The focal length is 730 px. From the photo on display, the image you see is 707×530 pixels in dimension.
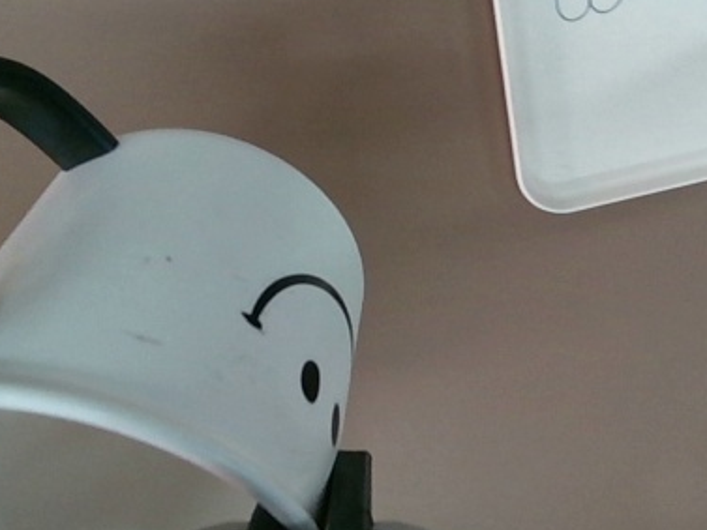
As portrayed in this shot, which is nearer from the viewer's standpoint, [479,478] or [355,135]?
[355,135]

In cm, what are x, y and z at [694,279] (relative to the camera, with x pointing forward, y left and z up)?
(51.9, -24.7, -1.0)

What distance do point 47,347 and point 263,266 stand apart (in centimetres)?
4.6

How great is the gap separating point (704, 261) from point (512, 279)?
140 mm

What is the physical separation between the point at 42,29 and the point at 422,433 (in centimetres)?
38.5

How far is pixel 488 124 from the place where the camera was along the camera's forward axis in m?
0.445

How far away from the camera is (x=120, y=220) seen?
0.481 feet

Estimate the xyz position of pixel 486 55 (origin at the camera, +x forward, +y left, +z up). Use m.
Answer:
(0.424, -0.079, 0.125)

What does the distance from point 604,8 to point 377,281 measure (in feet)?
0.734

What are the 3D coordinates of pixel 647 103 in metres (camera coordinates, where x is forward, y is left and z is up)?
(0.447, -0.186, 0.102)

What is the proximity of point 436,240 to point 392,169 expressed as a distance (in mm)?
60

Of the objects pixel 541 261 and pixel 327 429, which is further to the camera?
pixel 541 261

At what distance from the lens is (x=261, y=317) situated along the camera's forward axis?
14.5cm

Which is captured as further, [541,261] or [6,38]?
[541,261]

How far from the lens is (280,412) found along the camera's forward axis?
13.7 cm

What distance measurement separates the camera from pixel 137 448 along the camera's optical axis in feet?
0.657

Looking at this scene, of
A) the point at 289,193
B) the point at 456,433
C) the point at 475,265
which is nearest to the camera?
the point at 289,193

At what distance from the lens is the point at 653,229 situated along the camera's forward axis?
1.624ft

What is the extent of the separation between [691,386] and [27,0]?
53.5 centimetres

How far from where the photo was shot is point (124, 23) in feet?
1.301

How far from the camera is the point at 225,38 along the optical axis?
1.331 ft

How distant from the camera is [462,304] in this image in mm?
510

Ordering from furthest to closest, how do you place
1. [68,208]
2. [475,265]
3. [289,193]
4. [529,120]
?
1. [475,265]
2. [529,120]
3. [289,193]
4. [68,208]
